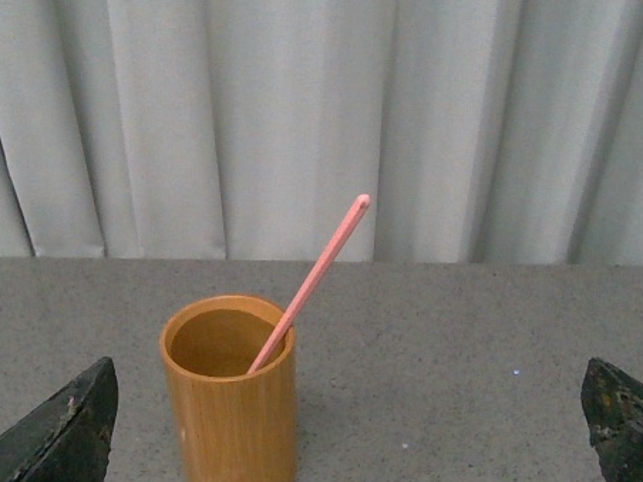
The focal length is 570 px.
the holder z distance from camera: 316 millimetres
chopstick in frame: YES
